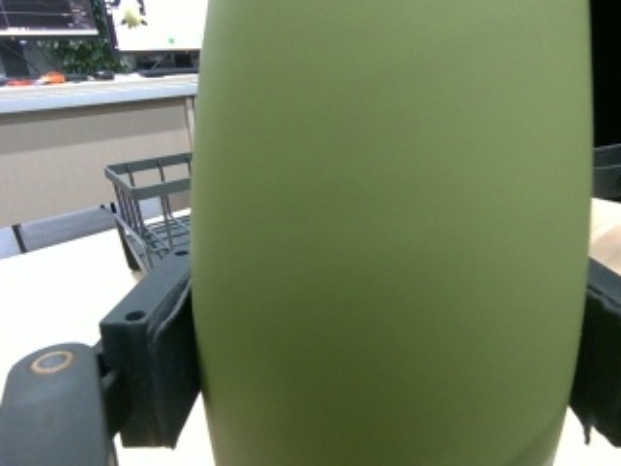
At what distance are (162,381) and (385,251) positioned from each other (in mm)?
44

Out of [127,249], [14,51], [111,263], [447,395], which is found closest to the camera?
[447,395]

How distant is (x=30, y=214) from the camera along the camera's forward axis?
1467mm

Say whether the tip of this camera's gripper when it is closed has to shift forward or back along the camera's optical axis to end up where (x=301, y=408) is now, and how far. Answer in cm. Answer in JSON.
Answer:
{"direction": "back", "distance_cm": 5.0}

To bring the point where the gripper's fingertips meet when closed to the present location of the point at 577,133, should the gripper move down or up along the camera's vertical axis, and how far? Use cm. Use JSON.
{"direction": "up", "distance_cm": 2.2}

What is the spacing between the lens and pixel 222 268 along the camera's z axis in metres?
0.065

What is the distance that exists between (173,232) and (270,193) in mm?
365

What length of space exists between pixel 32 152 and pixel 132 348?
1.611 m

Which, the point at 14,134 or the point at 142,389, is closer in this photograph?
the point at 142,389

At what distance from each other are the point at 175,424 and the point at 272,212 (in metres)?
0.045

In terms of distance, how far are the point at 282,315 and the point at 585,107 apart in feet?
0.175

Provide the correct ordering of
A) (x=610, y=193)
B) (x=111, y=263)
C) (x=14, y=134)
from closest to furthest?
(x=610, y=193), (x=111, y=263), (x=14, y=134)

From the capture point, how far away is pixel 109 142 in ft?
5.023

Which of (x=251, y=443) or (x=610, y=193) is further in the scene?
(x=610, y=193)

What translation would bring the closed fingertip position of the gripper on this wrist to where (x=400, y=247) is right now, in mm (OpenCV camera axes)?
(-5, -6, -59)

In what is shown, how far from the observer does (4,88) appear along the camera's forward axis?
131.7cm

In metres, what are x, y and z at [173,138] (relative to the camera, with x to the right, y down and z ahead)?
(-0.528, -0.366, 1.669)

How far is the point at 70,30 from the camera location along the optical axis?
1675mm

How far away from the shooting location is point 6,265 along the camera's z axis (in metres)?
0.444

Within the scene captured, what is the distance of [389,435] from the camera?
0.061m

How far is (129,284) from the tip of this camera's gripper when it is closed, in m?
0.336

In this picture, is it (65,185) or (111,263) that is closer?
(111,263)

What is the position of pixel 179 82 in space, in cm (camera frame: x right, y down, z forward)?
(-48.0, -55.6, 158.3)

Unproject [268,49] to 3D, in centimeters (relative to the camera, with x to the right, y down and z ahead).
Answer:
(-0.5, -2.4, 5.5)

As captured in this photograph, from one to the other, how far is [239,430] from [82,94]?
1587 mm

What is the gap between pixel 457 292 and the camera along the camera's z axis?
0.055 meters

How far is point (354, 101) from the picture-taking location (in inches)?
2.05
